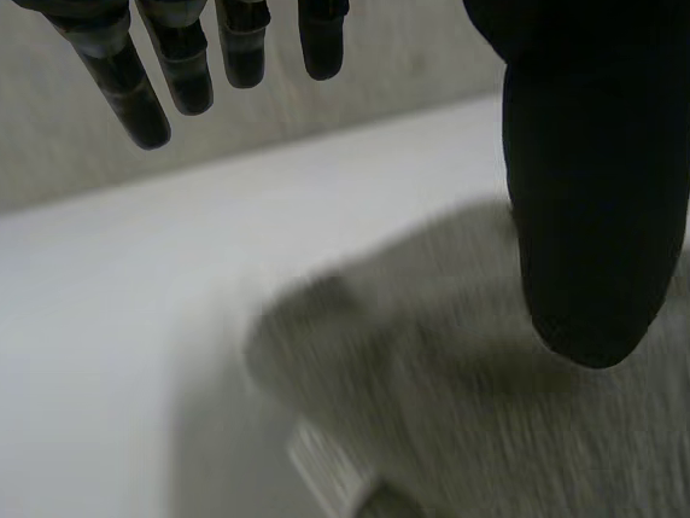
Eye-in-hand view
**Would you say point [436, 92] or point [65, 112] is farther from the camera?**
point [436, 92]

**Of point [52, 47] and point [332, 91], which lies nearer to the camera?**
point [52, 47]

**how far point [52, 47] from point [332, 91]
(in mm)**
349 mm

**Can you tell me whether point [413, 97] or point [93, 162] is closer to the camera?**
point [93, 162]

